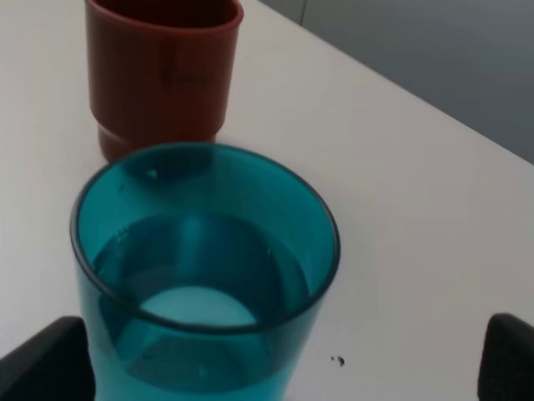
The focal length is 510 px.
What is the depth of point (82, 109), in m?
0.336
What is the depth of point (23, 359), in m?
0.087
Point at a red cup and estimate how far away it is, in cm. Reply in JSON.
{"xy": [160, 54], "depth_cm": 24.4}
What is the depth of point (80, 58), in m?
0.379
